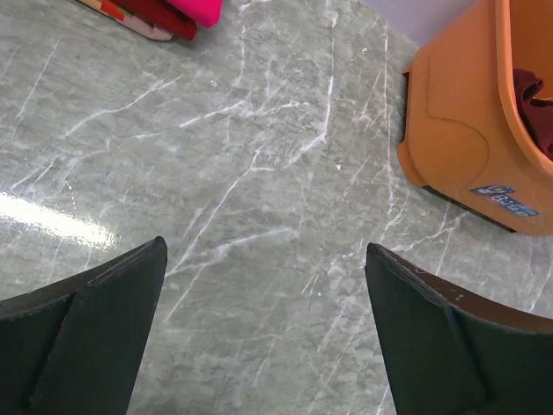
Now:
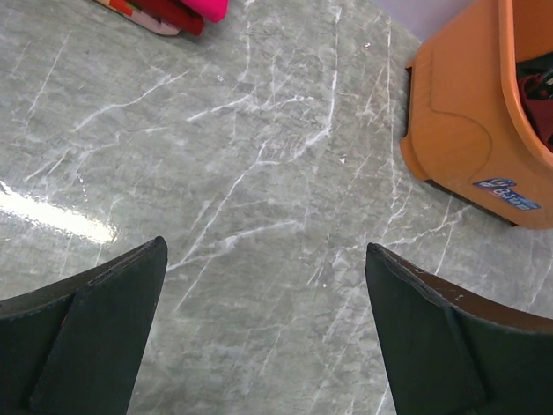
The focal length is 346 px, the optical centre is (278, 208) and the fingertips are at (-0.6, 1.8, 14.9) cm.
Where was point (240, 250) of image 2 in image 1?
[233, 258]
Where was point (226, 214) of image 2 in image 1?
[219, 222]
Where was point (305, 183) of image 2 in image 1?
[300, 190]
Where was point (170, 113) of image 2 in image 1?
[162, 119]
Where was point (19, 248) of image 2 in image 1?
[5, 257]
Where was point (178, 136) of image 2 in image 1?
[170, 142]
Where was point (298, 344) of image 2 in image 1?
[291, 355]
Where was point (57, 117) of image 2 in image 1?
[46, 123]
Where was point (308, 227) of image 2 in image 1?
[303, 235]
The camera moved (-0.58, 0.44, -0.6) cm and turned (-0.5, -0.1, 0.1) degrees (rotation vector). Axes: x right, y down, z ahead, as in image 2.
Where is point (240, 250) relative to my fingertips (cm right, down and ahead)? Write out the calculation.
Match in image 1: (233, 258)
Lens distortion: small
Corrected for the turn = (233, 258) rotated by (0.5, 0.1, -0.1) degrees = (234, 255)
Shift in x = 234 − 240 = -6 px, too small to triangulate
Depth by eye ≈ 34.8 cm
Right of the camera = (x − centre x) × depth ÷ focal length = (240 − 278) × 34.8 ÷ 346 = -3.8 cm
Down from the camera = (y − centre y) × depth ÷ focal length = (250 − 208) × 34.8 ÷ 346 = 4.2 cm
From the fingertips = (right, down, depth) − fingertips = (-3.8, 4.2, 34.8) − (-0.6, 1.8, 14.9) = (-3.2, 2.4, 19.9) cm
Between the fingers? no
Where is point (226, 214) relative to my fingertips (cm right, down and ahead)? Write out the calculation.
Match in image 1: (219, 222)
Lens distortion: small
Corrected for the turn = (219, 222) rotated by (0.5, 0.1, -0.1) degrees = (220, 219)
Shift in x = 220 − 226 = -6 px, too small to triangulate
Depth by eye ≈ 34.9 cm
Right of the camera = (x − centre x) × depth ÷ focal length = (226 − 278) × 34.9 ÷ 346 = -5.2 cm
Down from the camera = (y − centre y) × depth ÷ focal length = (214 − 208) × 34.9 ÷ 346 = 0.6 cm
From the fingertips = (right, down, depth) − fingertips = (-5.2, 0.6, 34.9) − (-0.6, 1.8, 14.9) = (-4.6, -1.2, 20.0) cm
Between the fingers? no
